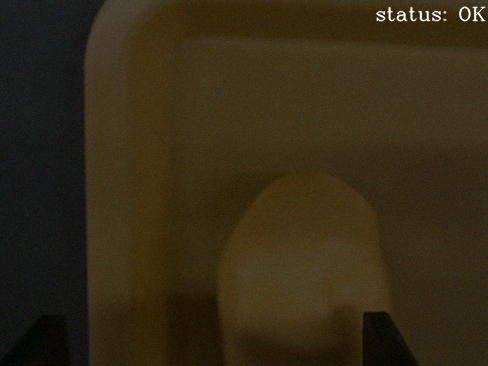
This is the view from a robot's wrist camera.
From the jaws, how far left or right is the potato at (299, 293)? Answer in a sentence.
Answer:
In the left-right direction, the potato at (299, 293) is displaced from the claw by 2.7 cm to the right.
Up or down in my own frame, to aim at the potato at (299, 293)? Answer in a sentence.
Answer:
In the camera picture, the vertical way to aim at the potato at (299, 293) is up.
